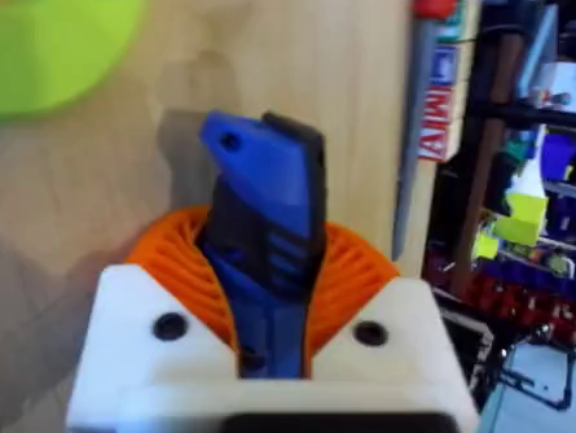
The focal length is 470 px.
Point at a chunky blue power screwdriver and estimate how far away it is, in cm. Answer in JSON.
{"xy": [265, 227], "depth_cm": 16.8}
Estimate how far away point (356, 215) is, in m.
0.333
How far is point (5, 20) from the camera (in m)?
0.104
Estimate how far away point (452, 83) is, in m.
0.352
